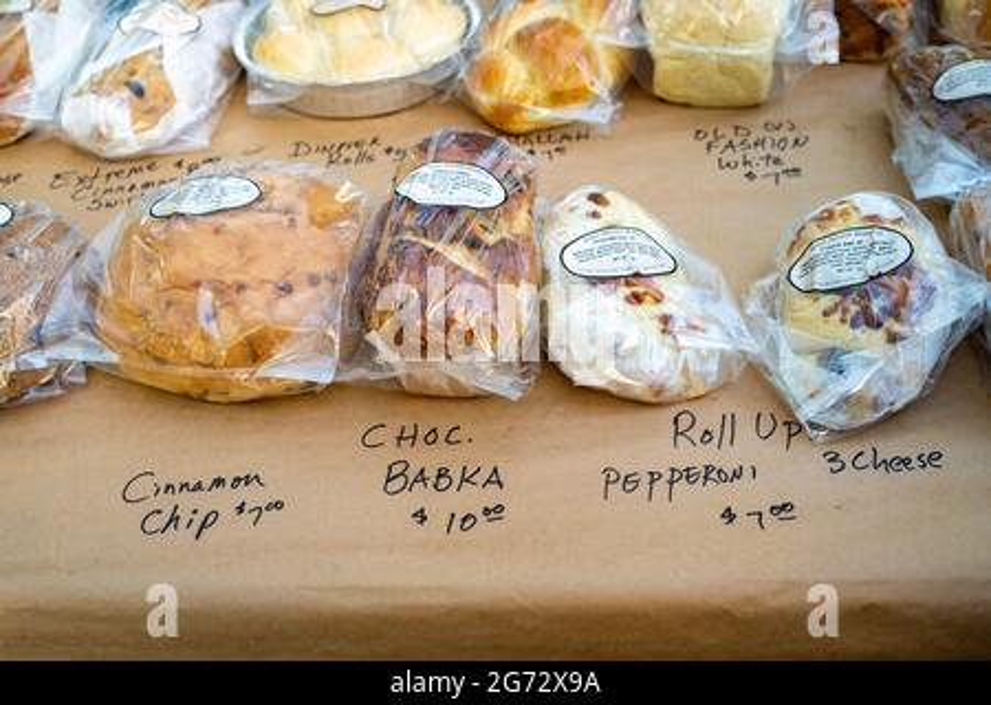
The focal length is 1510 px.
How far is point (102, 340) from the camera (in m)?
0.99
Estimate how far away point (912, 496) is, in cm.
88.0
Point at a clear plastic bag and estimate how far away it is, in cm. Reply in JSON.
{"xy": [219, 285], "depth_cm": 95.6}
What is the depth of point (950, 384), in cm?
93.7
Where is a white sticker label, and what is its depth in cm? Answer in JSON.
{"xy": [848, 258], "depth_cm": 94.5}
